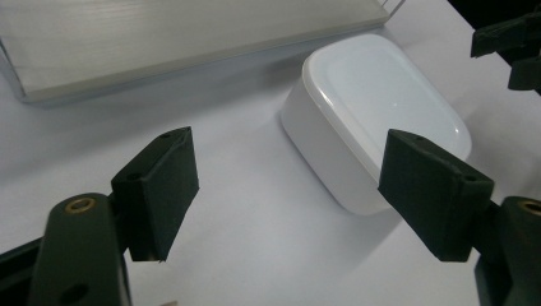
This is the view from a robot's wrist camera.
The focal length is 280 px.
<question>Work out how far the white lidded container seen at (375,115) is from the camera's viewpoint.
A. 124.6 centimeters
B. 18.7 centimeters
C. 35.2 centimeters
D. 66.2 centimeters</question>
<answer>B</answer>
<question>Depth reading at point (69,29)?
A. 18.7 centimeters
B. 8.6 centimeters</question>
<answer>A</answer>
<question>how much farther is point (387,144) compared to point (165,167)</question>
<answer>2.0 centimeters</answer>
